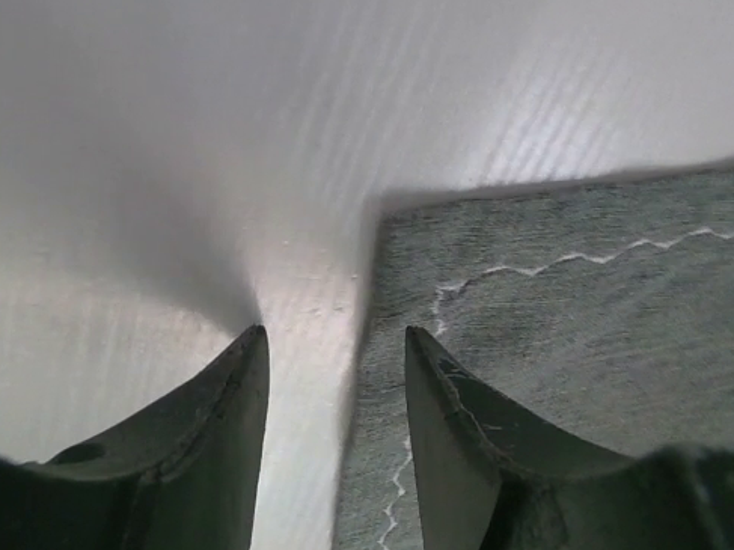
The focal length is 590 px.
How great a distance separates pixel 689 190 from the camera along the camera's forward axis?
0.547 ft

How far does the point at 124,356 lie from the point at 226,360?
40 millimetres

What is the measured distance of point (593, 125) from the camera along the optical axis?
14.3 centimetres

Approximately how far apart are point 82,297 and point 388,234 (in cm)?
7.1

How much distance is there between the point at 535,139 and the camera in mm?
141

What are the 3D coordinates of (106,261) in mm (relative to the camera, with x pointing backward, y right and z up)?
(-124, -56, 3)

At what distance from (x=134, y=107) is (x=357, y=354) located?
89 millimetres

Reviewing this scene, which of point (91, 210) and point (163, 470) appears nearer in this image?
point (163, 470)

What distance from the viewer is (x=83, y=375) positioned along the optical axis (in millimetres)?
141

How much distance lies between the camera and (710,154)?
0.163 m

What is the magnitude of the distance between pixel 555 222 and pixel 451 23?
0.063m

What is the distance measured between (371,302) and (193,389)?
6.5 centimetres

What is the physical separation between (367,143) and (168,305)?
0.059 metres

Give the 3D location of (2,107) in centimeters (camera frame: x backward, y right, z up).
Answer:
(-10.0, -6.4, 3.0)

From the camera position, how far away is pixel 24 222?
113 millimetres

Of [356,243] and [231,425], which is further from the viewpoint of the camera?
[356,243]

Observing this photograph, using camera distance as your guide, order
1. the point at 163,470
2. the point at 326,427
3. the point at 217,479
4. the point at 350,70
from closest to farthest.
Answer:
the point at 163,470 → the point at 217,479 → the point at 350,70 → the point at 326,427

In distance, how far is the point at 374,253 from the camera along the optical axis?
14.6 cm

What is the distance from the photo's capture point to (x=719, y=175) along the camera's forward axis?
0.167m

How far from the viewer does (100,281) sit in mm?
126

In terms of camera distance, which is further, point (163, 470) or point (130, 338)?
point (130, 338)

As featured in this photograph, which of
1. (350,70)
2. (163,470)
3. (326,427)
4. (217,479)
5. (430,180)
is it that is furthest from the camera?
(326,427)

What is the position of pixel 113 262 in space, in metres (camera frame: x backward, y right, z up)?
(-0.125, -0.055, 0.003)
